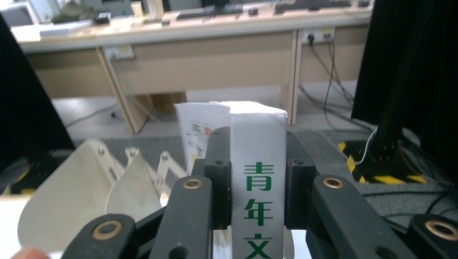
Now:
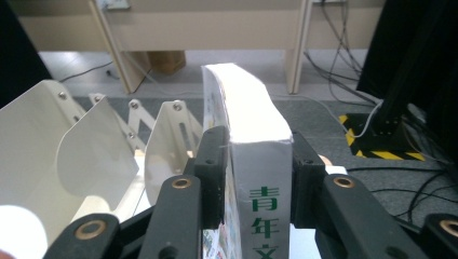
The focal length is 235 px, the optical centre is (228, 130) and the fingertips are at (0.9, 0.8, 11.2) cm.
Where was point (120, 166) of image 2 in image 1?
[147, 210]
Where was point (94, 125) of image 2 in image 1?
[132, 177]
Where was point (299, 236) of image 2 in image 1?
out of view
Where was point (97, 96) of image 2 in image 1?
[132, 151]
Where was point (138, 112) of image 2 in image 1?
[168, 163]
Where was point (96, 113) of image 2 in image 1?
[132, 166]
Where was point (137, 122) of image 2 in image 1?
[166, 171]
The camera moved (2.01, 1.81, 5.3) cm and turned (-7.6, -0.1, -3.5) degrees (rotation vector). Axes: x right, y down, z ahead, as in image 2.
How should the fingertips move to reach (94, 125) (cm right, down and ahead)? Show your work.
Match in image 1: (132, 177)
Lens distortion: small
Without the rotation = (132, 177) rotated by (7.6, 0.1, 3.5) degrees = (132, 139)
Parallax in x = 132 - 94 = 38 px
Pixels from centre = 132 - 228 = -96 px
Depth = (focal length * move right - pixels from centre * move ahead) / parallax = (235 * 2.01 - (-96) * 5.3) / 38 = (472.35 - (-508.8)) / 38 = 981.15 / 38 = 25.8 cm
Right of the camera = (x - centre x) * depth / focal length = (94 - 228) * 25.8 / 235 = -14.7 cm
Down from the camera = (y - centre y) * depth / focal length = (125 - 130) * 25.8 / 235 = -0.5 cm
From the fingertips = (right, down, depth) - fingertips = (-14.7, -0.5, 25.8) - (0.9, 0.8, 11.2) = (-15.6, -1.3, 14.6) cm
Would closing now pinch that exact spot? no
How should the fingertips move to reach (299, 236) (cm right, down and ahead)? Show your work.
Match in image 1: out of view, so can't triangulate
Estimated depth: about 29.3 cm
Right of the camera: about 8.9 cm
Down from the camera: about 13.4 cm
From the fingertips = (right, down, depth) - fingertips = (8.9, 13.4, 29.3) - (0.9, 0.8, 11.2) = (8.0, 12.6, 18.1) cm
Would closing now pinch that exact spot? no
